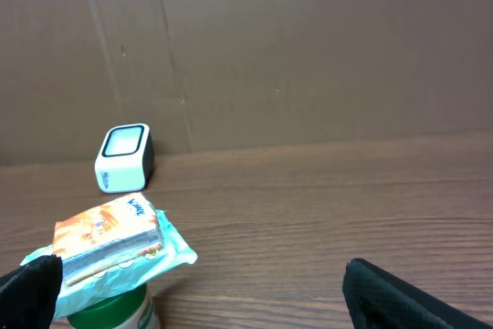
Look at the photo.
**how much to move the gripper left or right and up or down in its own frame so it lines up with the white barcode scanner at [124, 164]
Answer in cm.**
The gripper should go 13.9cm left and 14.0cm down.

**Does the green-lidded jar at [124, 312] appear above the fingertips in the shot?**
No.

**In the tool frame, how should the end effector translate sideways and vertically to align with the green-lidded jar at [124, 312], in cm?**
The gripper should go 6.0cm left and 12.1cm down.

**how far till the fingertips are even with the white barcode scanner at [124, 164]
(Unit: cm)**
Approximately 38.8cm.

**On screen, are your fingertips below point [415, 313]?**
No.

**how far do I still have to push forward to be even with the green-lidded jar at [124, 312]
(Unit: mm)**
It's 82mm.

